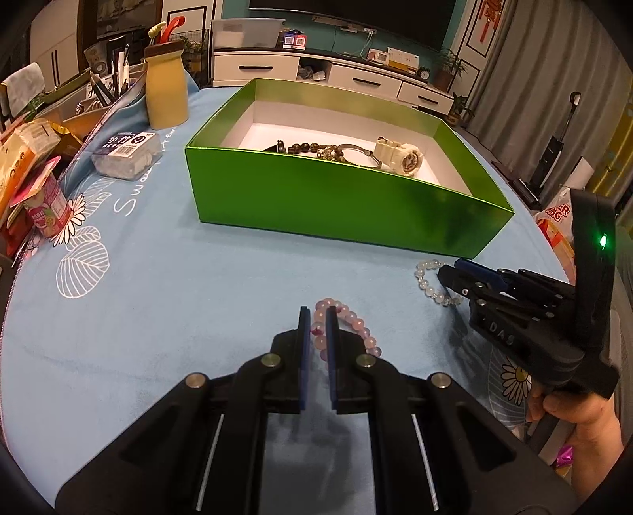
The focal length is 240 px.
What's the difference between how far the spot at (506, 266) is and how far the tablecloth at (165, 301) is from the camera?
around 88 mm

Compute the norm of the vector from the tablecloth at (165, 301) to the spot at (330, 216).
around 136 mm

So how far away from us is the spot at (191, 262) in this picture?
around 165 mm

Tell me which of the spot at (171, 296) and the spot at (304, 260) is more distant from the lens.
the spot at (304, 260)

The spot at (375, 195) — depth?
around 163 mm

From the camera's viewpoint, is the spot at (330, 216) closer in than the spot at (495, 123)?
yep

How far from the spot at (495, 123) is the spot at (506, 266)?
around 2599 mm

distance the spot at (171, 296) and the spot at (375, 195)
around 160 mm

